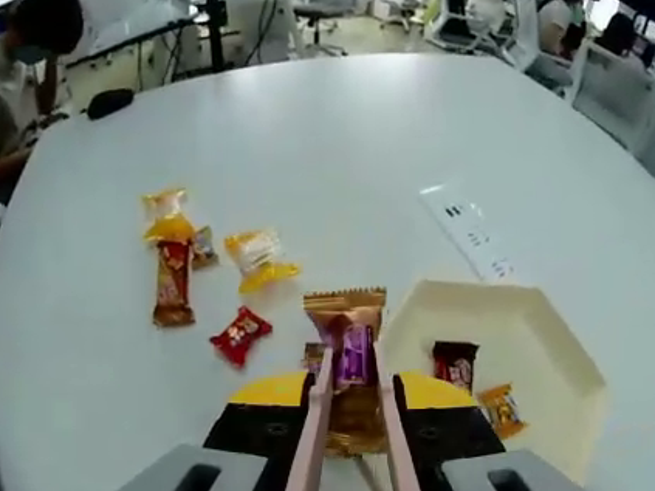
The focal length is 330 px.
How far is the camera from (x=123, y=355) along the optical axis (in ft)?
0.738

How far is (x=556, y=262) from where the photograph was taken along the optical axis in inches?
11.71

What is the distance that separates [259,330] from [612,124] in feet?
5.599

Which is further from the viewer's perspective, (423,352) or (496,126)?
(496,126)

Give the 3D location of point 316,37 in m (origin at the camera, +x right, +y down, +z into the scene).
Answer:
(-0.123, -1.706, 2.316)

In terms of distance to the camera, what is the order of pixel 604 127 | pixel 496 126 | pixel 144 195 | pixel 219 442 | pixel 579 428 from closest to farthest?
pixel 219 442, pixel 579 428, pixel 144 195, pixel 496 126, pixel 604 127

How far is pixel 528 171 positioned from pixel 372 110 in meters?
0.257

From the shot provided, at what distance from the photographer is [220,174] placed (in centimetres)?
36.6

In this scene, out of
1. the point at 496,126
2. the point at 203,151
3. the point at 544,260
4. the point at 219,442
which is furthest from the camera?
the point at 496,126

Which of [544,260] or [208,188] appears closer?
[544,260]

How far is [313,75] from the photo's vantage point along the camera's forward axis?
0.558m

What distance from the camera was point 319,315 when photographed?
0.146m

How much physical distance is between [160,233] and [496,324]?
317 millimetres

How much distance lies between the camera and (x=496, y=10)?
83.47 inches

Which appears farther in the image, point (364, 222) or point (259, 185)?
point (259, 185)

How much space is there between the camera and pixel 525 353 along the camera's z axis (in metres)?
0.229

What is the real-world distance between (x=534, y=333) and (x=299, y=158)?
1.053ft

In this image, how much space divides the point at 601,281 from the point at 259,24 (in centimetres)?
252.2

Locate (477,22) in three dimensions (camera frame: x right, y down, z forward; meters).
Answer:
(1.121, -1.699, 1.876)

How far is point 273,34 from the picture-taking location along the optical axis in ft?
6.603

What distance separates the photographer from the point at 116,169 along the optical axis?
0.370 m

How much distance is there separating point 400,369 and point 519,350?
10.6 cm

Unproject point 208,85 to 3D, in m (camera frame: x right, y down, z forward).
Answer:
(-0.228, -0.290, 0.527)
